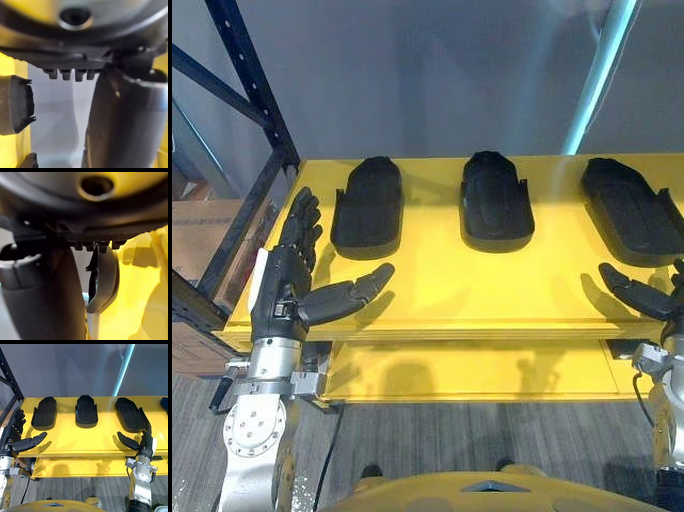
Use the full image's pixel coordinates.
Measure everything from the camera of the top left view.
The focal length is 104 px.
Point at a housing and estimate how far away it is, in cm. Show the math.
Location: (10, 104)
Endpoints: (6, 75), (13, 134)
Size in pixels = √((13 - 6)² + (134 - 75)²) = 59 px
Physical size ≈ 13.2 cm
Distance = focal length × physical size / size in pixels = 104 × 13.2 / 59 = 23.3 cm
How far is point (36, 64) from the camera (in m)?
0.065
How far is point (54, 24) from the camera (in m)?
0.041
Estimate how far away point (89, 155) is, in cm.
7.6
